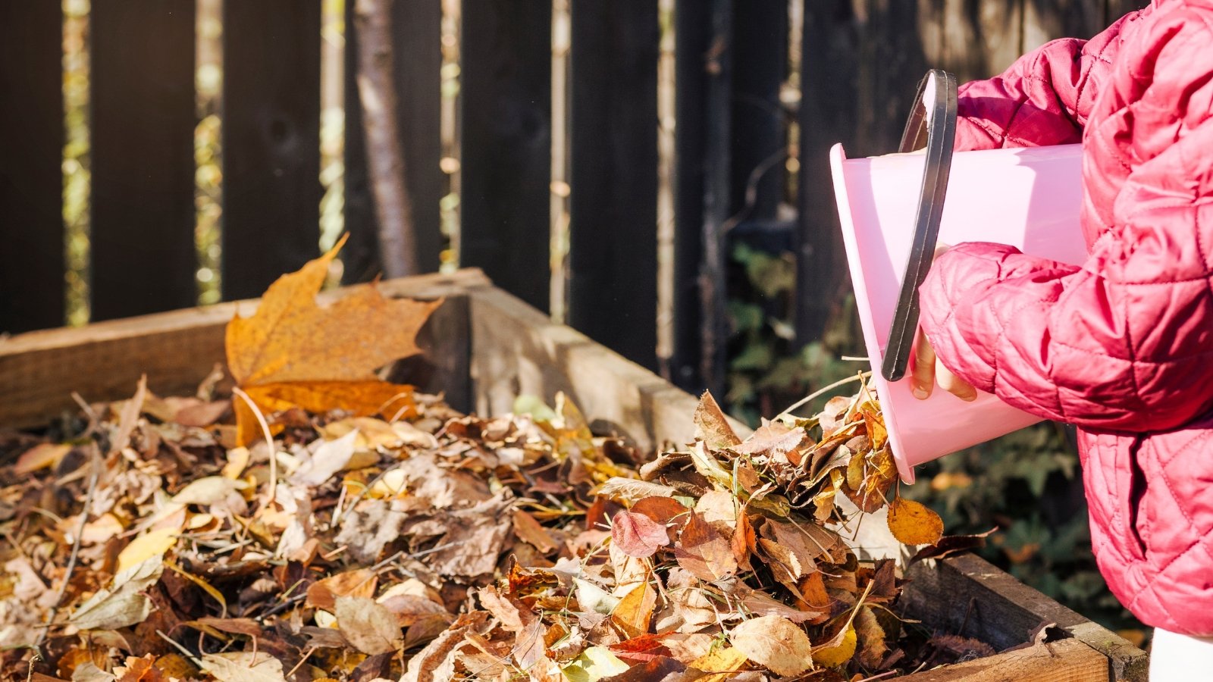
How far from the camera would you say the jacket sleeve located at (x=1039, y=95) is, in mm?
That's 1128 millimeters.
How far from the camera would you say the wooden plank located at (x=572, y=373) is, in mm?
That's 1494 millimeters.
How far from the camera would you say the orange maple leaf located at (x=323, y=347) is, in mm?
That's 1410 millimeters.
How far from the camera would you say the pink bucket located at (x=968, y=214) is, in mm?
That's 1042 millimeters.
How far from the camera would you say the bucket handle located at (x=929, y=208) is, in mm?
That's 998 millimeters.
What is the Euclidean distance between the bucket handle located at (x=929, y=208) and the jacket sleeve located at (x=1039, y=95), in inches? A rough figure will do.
The distance is about 7 inches.
